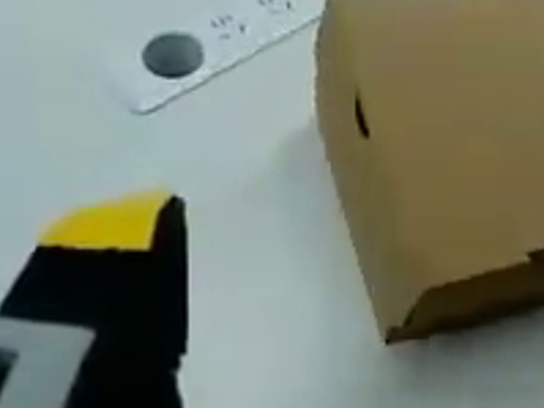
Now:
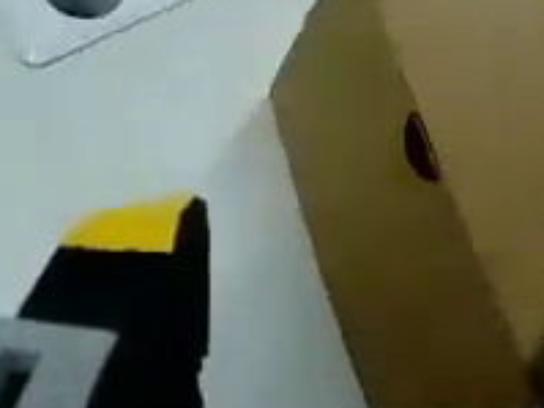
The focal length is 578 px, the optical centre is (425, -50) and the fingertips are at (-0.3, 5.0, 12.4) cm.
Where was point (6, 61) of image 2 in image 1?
[119, 114]
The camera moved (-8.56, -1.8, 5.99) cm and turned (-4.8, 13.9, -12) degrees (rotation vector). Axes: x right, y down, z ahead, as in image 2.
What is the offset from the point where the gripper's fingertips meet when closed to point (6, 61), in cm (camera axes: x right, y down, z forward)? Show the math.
Match in image 1: (119, 114)
Lens distortion: too large to triangulate
Depth ~ 17.5 cm
Right of the camera ~ -16.0 cm
Down from the camera ~ 4.2 cm
Offset = (right, down, depth) - fingertips = (-16.0, 4.2, 17.5) - (-0.3, 5.0, 12.4) = (-15.7, -0.8, 5.1) cm
Between the fingers? no
